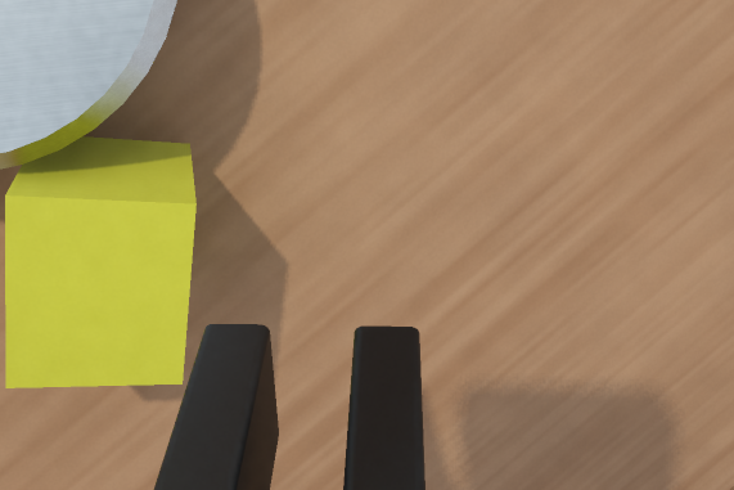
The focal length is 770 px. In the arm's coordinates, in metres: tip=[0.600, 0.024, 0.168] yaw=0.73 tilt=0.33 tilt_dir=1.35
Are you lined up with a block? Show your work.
Block: at (99, 265)
Spot straight below the gripper: (249, 171)
Offset right in the image ~ -0.032 m
Offset up in the image ~ -0.003 m
Image right, in the arm's axes = (cos(yaw), sin(yaw)) = (cos(0.73), sin(0.73)) = (0.745, 0.667)
Image up, in the arm's axes = (-sin(yaw), cos(yaw)) = (-0.667, 0.745)
Move = offset right * image right + offset up * image up = -0.032 * (0.745, 0.667) + (-0.003) * (-0.667, 0.745) = (-0.022, -0.024) m
New position = tip + move = (0.600, 0.024) + (-0.022, -0.024) = (0.578, 0.000) m
Distance to move = sqrt((-0.022)**2 + (-0.024)**2) = 0.033 m
Lined up (within 0.02 m)? 0.033 >= 0.02, so no
